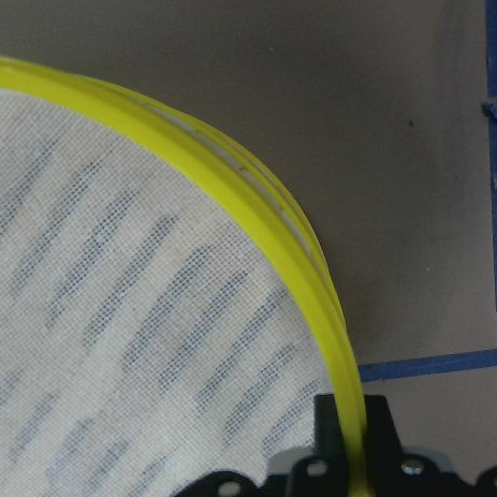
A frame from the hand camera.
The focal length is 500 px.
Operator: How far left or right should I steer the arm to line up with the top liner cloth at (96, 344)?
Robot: left 8.1 cm
